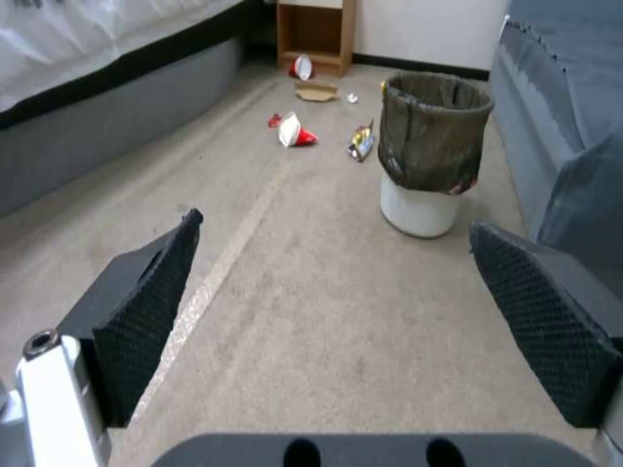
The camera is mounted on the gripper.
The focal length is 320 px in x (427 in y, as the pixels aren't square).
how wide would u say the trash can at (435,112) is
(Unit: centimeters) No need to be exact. ~24 cm
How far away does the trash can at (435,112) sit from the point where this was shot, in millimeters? ~663 mm
